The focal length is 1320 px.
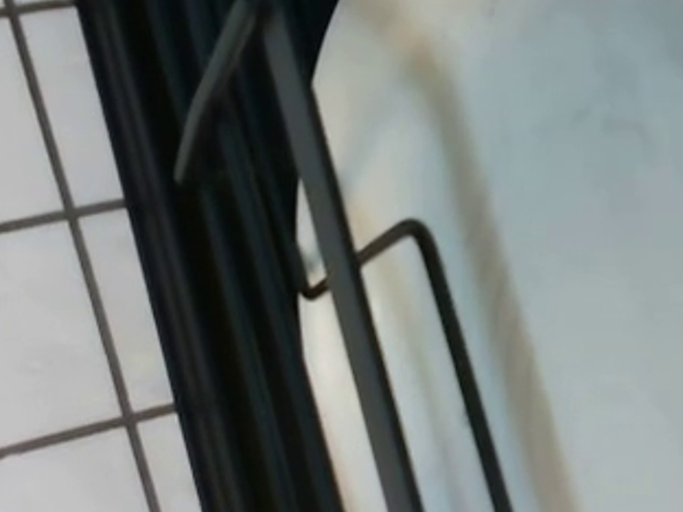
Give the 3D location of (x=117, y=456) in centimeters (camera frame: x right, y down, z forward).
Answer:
(-4.6, 4.1, 27.2)

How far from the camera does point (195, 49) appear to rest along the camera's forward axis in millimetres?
292

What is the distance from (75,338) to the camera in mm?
276

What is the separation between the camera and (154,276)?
11.16 inches

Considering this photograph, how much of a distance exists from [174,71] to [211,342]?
2.35 inches

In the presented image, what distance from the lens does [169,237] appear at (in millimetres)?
281

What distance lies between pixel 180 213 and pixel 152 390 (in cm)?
3.8

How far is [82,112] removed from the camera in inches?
11.33

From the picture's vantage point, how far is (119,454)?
27.2 centimetres

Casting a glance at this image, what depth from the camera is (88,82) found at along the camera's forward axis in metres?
0.29

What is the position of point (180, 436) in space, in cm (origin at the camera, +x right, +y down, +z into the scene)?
(-3.4, 3.8, 27.8)

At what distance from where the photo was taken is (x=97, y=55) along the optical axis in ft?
0.95

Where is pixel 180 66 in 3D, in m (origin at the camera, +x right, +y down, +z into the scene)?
(-0.035, -0.041, 0.290)

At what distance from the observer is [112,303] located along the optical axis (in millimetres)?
280
